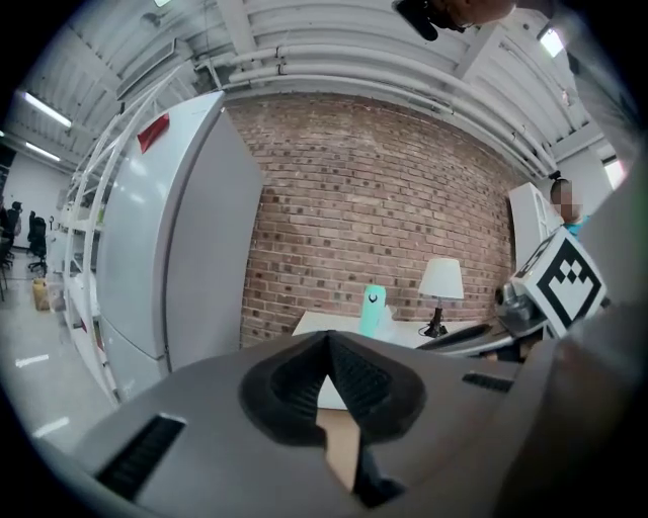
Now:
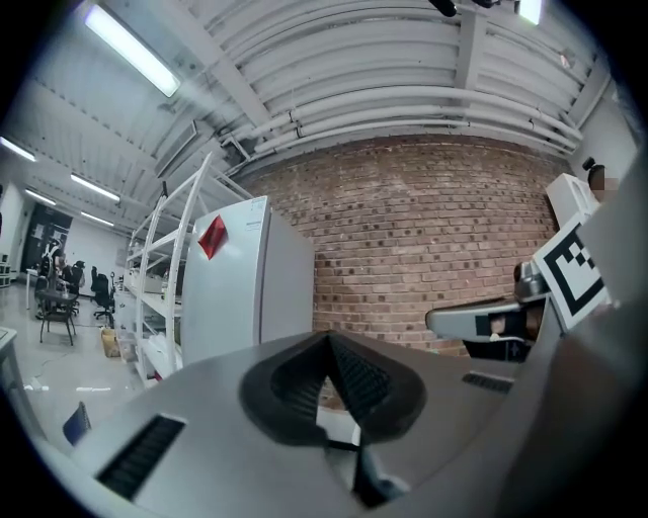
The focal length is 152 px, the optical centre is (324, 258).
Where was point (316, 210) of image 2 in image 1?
[276, 145]
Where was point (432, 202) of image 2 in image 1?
[397, 164]
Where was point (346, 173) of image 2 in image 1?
[318, 117]
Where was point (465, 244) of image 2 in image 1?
[420, 209]
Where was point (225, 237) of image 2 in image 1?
[165, 129]
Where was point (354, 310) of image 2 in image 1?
[296, 251]
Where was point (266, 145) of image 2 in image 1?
[243, 75]
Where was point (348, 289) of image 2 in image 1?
[293, 229]
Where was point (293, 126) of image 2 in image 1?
[276, 62]
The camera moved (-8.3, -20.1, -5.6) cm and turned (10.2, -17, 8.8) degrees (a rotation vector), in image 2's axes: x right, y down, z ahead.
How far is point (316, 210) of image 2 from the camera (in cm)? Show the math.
Match in image 1: (276, 145)
Lens distortion: too large to triangulate
Depth by eye ≈ 116.0 cm
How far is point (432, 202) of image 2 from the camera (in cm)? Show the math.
Match in image 1: (397, 164)
Lens distortion: too large to triangulate
Depth by eye ≈ 89.4 cm
